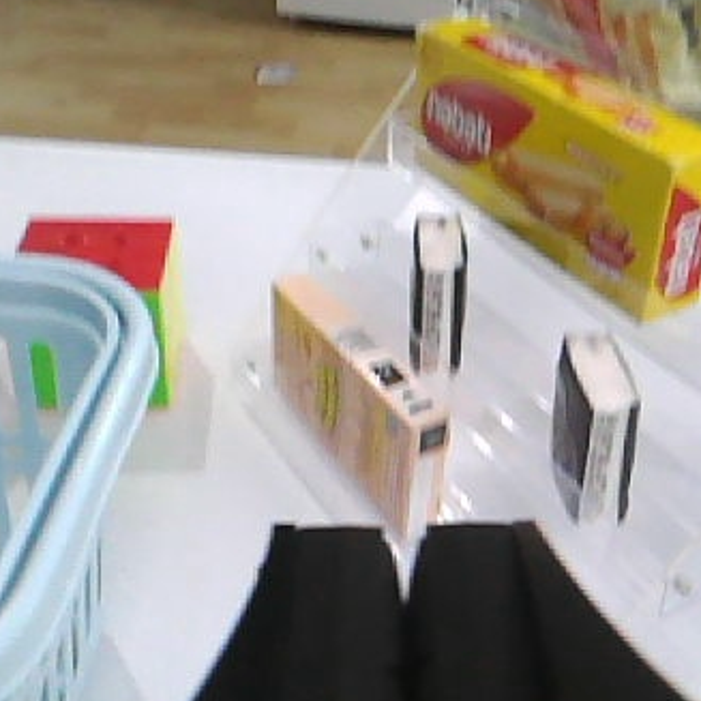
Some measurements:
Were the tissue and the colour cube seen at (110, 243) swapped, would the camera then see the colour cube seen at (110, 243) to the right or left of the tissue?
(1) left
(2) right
(2)
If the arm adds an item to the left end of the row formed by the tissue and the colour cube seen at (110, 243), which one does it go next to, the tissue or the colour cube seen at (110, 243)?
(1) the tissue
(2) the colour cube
(2)
